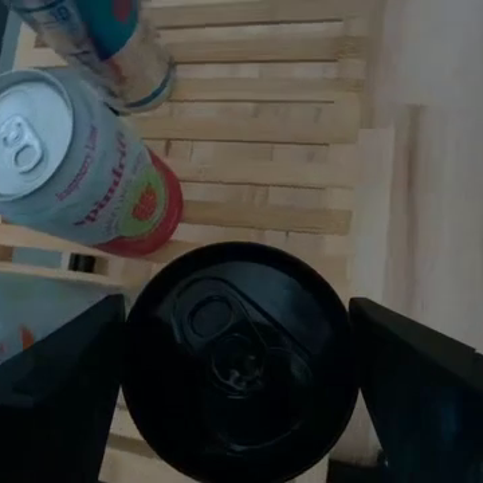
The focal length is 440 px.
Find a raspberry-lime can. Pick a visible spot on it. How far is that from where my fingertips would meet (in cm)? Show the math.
Where the fingertips would meet: pixel (248, 321), depth: about 11.0 cm
Raspberry-lime can: pixel (54, 161), depth: about 15.9 cm
Ahead = object depth - fingertip depth = 15.9 - 11.0 = 4.9 cm
Right of the fingertips: about -6.6 cm
Down from the fingertips: about -5.0 cm
Total distance = sqrt(ahead^2 + right^2 + down^2) = sqrt(4.9^2 + (-6.6)^2 + (-5.0)^2) = 9.6 cm
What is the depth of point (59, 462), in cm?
6.5
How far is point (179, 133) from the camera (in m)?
0.269
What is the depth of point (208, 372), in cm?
9.8
